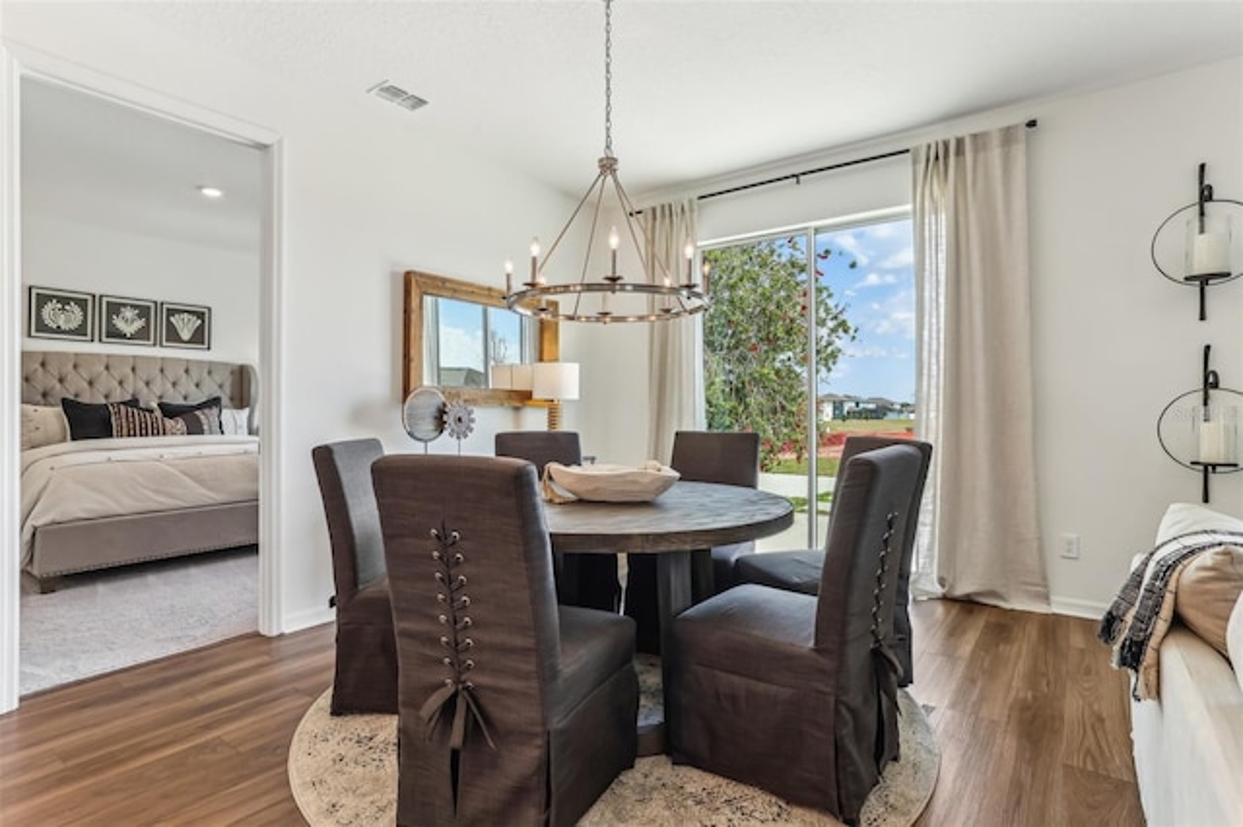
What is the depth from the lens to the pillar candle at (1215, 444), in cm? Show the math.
Edges: (1216, 418), (1216, 464)
Actual size across the view ≈ 20.5 cm
Apparent size = 464 - 418 = 46 px
Focal length ≈ 620 px
Depth = focal length × actual size / apparent size = 620 × 20.5 / 46 = 276.3 cm
